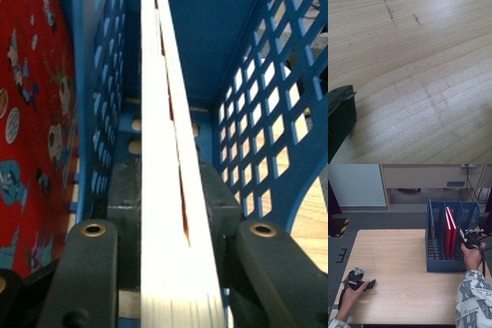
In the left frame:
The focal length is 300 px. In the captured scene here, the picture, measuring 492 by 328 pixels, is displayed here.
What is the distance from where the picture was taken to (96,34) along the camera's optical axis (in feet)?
0.343

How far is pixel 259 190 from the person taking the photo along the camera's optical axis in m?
0.151

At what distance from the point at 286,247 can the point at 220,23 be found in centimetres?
17.5

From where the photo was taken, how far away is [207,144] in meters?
0.251

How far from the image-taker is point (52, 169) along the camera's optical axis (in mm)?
171

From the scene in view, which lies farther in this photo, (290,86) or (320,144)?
(290,86)

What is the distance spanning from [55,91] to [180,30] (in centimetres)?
9.8

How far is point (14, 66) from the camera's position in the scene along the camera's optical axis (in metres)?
0.120

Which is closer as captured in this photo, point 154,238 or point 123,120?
point 154,238

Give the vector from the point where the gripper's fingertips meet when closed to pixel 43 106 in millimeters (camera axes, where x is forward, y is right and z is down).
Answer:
(41, -63, -38)

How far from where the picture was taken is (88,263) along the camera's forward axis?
0.060 metres

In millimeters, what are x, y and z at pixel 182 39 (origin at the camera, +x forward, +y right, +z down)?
(214, 13, -90)

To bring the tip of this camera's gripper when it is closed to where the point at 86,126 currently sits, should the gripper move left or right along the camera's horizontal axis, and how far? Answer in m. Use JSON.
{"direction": "left", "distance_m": 0.025}

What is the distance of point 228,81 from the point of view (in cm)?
22.6

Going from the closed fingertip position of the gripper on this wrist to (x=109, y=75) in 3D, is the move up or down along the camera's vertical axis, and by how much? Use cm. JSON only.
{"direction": "up", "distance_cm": 4.9}

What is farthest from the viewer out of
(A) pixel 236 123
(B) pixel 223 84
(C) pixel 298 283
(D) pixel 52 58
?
(B) pixel 223 84

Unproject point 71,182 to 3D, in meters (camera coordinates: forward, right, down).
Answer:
(0.214, -0.068, 0.014)

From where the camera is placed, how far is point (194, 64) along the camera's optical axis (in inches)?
9.19

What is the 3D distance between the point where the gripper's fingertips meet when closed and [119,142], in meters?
0.136

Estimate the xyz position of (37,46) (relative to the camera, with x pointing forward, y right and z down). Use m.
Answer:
(0.146, -0.065, -0.060)

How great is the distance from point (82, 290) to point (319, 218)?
23.1 cm

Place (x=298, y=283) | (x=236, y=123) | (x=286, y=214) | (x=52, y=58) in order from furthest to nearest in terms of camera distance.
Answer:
(x=236, y=123) > (x=52, y=58) > (x=286, y=214) > (x=298, y=283)

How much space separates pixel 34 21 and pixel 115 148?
11.5 cm

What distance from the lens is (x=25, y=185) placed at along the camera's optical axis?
13.2cm

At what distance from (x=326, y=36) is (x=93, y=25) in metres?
1.568

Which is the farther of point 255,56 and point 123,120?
point 123,120
